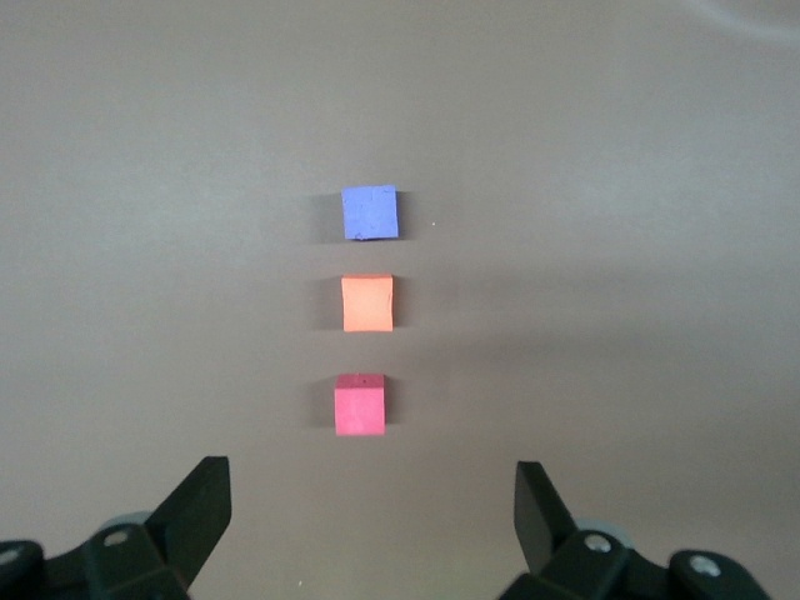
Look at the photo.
<question>Ranked by vertical place in the image, with rank 1 nearest the top edge, which of the pinkish-red cube at [359, 390] or the orange block at [365, 293] has the higher-numbered rank?</question>
<answer>the pinkish-red cube</answer>
<question>Turn the image a quarter turn anticlockwise: which of the purple-blue cube at [370, 206] or the pinkish-red cube at [359, 390] is then nearer the right-hand edge?</question>
<answer>the pinkish-red cube</answer>
